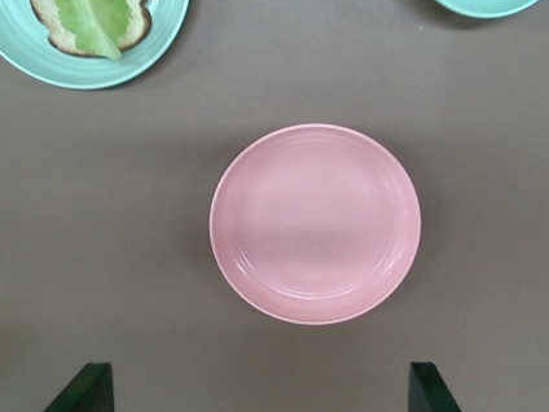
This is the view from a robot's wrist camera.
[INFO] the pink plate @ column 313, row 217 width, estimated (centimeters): 19.8
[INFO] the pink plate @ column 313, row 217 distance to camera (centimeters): 49.3
